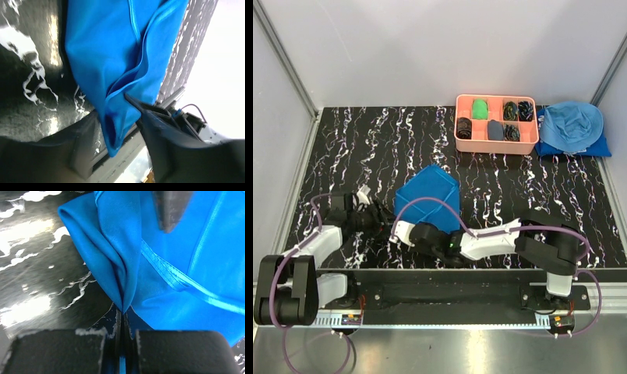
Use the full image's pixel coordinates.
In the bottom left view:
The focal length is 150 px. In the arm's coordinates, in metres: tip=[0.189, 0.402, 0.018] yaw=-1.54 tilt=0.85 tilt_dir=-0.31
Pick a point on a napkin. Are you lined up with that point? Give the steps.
Napkin: at (126, 255)
Going straight down, the gripper lands at: (121, 302)
Gap right in the image ≈ -0.005 m (as if seen from straight overhead; perspective puts the point's pixel right of the landing spot)
Gap up in the image ≈ 0.044 m
Image right, in the arm's axes = (cos(yaw), sin(yaw)) = (cos(-1.54), sin(-1.54)) = (0.031, -1.000)
Image up, in the arm's axes = (-sin(yaw), cos(yaw)) = (1.000, 0.031)
Move = gap right · image right + gap up · image up = -0.005 · (0.031, -1.000) + 0.044 · (1.000, 0.031) = (0.044, 0.006) m
New position = tip + move = (0.189, 0.402) + (0.044, 0.006) = (0.233, 0.408) m
Distance to move = √(0.044² + 0.006²) = 0.044 m
Lined up (within 0.02 m)? 0.044 ≥ 0.02, so no
